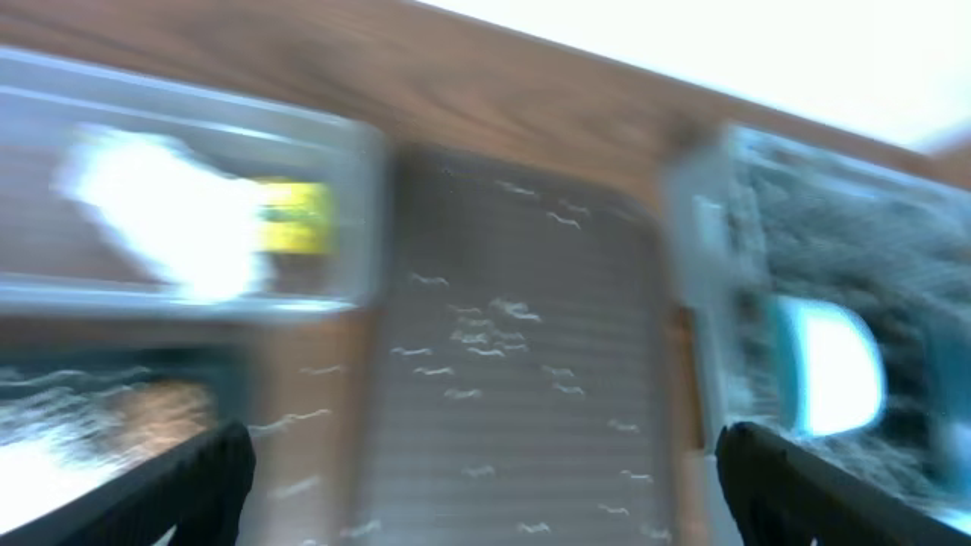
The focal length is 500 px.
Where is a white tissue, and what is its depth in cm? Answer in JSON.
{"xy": [173, 210], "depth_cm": 32.6}
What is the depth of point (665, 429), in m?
0.473
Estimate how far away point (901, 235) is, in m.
0.656
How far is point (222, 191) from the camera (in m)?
0.346
